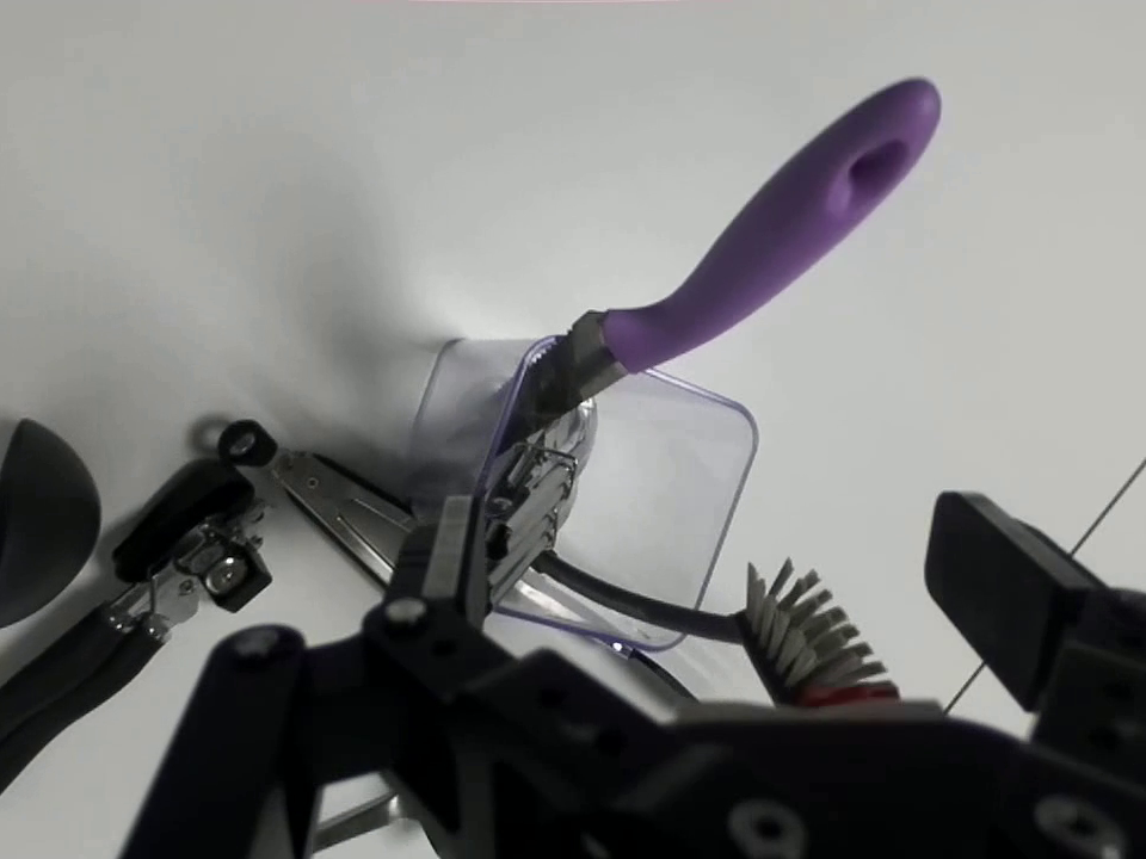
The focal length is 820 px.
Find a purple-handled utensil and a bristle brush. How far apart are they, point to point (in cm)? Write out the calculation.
Purple-handled utensil: pixel (776, 233), depth ≈ 21.7 cm
Bristle brush: pixel (811, 638), depth ≈ 26.6 cm
Gap across the image ≈ 12.3 cm
Depth gap = 26.6 − 21.7 = 4.9 cm
Distance = √(gap across the image² + depth gap²) = √(12.3² + 4.9²) = 13.2 cm
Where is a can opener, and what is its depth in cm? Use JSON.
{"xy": [73, 669], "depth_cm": 37.2}
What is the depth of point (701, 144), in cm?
48.0
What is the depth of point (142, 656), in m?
0.399
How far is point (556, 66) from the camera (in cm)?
44.6
